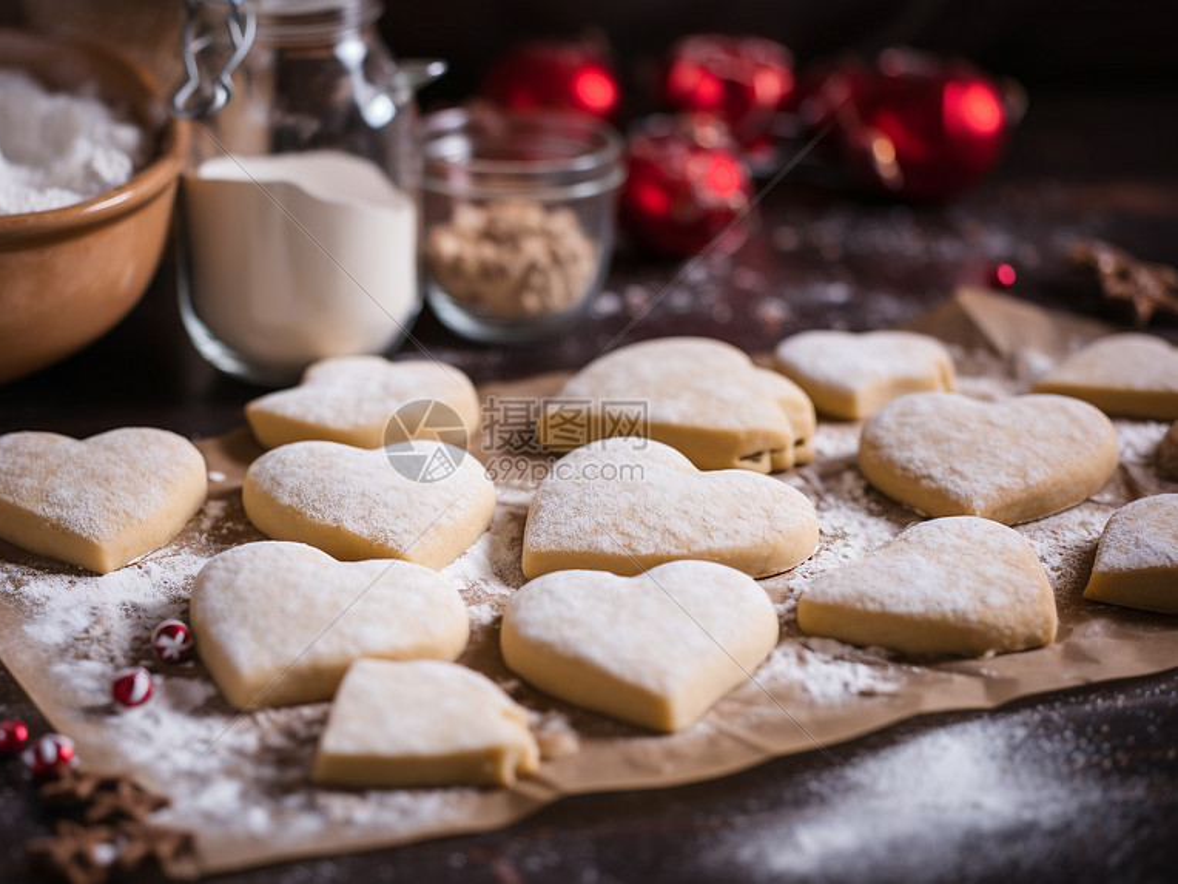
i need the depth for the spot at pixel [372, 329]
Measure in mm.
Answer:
507 mm
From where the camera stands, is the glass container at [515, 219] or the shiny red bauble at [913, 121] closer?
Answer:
The glass container
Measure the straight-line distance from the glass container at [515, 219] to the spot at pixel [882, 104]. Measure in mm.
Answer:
160 mm
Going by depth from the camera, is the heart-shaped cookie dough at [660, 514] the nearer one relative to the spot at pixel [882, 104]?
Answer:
Yes
